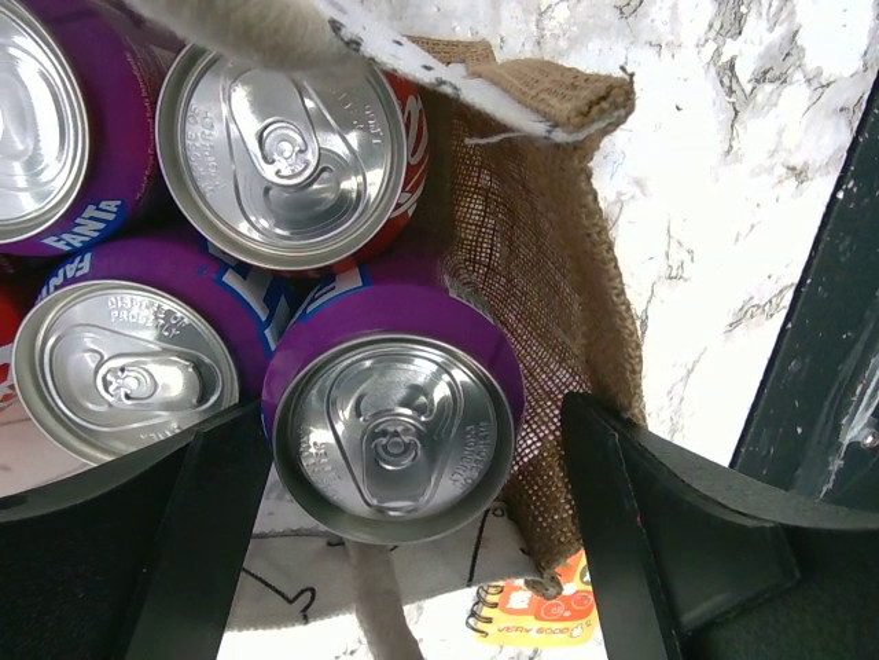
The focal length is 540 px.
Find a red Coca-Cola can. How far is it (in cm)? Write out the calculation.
Location: (297, 171)
Endpoints: (159, 154), (426, 174)
Apparent size = √((426 − 159)² + (174 − 154)²) = 268 px
True size ≈ 6.0 cm
Distance = focal length × true size ÷ apparent size = 540 × 6.0 ÷ 268 = 12.1 cm
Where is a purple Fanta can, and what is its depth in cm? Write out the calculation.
Location: (394, 399)
Endpoints: (276, 461), (508, 345)
Apparent size = √((508 − 276)² + (461 − 345)²) = 259 px
True size ≈ 5.7 cm
Distance = focal length × true size ÷ apparent size = 540 × 5.7 ÷ 259 = 11.9 cm
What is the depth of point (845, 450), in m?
0.319
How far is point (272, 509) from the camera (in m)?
0.144
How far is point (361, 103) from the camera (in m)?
0.117
